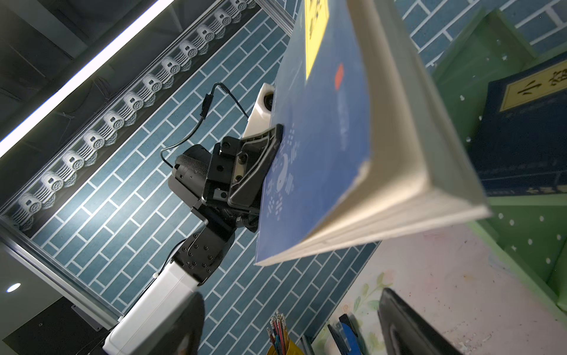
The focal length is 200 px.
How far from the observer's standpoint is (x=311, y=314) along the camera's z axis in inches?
26.97

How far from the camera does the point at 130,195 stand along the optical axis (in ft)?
2.01

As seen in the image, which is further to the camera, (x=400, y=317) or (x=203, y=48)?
(x=203, y=48)

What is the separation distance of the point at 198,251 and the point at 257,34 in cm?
73.3

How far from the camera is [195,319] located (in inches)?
3.32

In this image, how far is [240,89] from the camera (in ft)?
2.25

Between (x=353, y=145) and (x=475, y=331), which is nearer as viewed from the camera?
(x=353, y=145)

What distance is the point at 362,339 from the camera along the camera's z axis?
1.612ft

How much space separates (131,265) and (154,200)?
7.53 inches

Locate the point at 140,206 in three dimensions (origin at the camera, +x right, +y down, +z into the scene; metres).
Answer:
(-0.455, 0.060, 0.616)

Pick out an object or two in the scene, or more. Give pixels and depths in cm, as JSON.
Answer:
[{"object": "pencil cup", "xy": [279, 335], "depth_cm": 51.6}]

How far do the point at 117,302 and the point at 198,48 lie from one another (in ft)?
2.58

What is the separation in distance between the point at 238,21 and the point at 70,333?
108.3 cm

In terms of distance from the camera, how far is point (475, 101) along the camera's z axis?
0.22 m

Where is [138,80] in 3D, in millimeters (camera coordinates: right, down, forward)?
(-474, -313, 632)

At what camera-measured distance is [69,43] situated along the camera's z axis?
1.66 meters

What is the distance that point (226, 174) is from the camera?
0.19 m

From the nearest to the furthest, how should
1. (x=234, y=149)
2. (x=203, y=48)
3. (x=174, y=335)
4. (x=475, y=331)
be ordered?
(x=174, y=335), (x=234, y=149), (x=475, y=331), (x=203, y=48)
